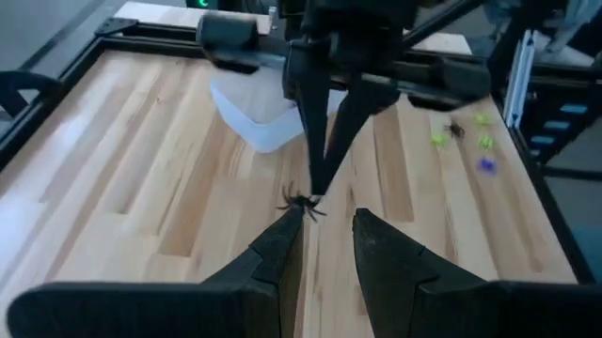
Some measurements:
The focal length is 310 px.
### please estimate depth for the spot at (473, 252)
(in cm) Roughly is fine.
37 centimeters

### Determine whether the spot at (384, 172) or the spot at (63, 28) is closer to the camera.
The spot at (384, 172)

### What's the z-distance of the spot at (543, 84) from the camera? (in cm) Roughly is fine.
56 centimeters

